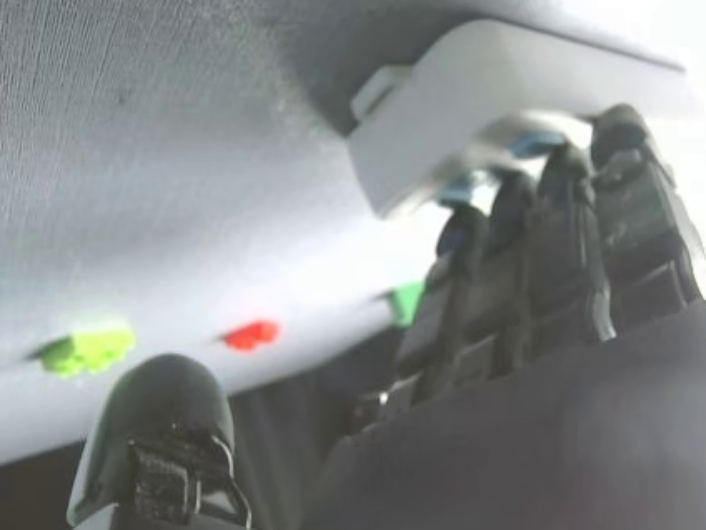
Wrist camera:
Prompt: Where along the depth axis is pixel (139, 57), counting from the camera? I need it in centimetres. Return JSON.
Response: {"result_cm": 12.9}

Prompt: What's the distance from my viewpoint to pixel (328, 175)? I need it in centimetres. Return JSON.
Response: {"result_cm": 22.3}

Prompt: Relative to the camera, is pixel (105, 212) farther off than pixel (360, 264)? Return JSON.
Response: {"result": false}

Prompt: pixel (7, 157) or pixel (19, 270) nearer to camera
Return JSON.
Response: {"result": "pixel (7, 157)"}

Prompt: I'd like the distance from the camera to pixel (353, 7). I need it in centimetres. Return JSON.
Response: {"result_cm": 13.5}

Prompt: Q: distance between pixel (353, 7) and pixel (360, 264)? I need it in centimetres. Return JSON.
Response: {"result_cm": 26.2}

